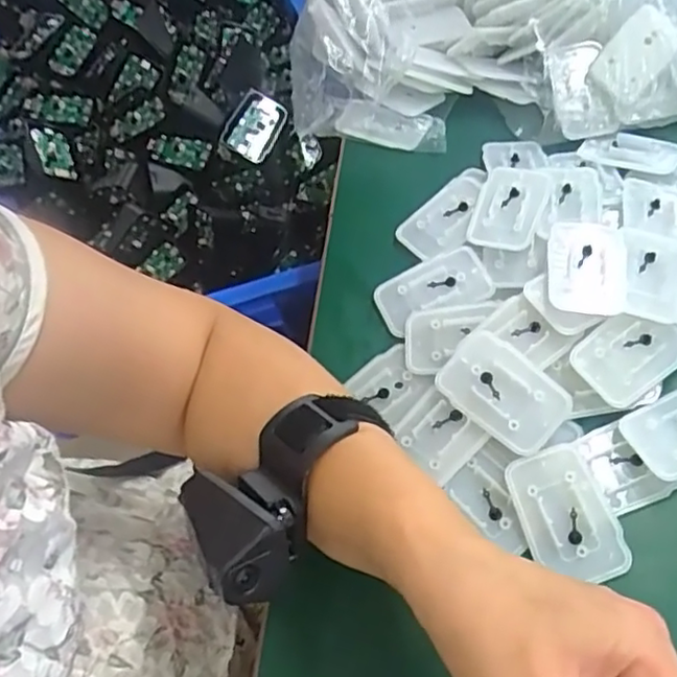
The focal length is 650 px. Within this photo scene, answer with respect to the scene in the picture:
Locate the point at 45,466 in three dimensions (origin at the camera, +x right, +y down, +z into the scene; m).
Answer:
(-0.110, 0.050, 0.275)

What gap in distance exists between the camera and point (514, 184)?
0.42 metres

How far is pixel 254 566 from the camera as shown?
254 millimetres

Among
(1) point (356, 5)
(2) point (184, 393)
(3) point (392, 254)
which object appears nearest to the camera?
(2) point (184, 393)

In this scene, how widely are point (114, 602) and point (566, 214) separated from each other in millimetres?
338

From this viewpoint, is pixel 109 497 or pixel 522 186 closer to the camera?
pixel 522 186

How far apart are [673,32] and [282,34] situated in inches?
19.17

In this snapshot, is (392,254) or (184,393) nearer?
(184,393)

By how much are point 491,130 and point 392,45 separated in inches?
3.91

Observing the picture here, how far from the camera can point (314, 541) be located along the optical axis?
286 mm

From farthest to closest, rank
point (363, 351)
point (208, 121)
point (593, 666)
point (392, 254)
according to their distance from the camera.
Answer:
point (208, 121), point (392, 254), point (363, 351), point (593, 666)

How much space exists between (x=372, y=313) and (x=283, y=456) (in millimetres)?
148

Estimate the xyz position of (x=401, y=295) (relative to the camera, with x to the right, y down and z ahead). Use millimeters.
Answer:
(41, -27, 404)

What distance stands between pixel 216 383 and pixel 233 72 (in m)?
0.51

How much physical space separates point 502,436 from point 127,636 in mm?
212

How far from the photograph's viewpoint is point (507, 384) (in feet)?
1.11

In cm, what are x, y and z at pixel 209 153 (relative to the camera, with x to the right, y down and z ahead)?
(-12.1, -18.3, 68.7)

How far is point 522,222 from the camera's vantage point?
0.40m

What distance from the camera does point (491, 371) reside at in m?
0.34

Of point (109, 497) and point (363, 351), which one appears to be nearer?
point (363, 351)

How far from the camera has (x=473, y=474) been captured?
0.33m

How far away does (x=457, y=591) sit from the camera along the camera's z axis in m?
0.21

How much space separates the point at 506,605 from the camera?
19.8cm
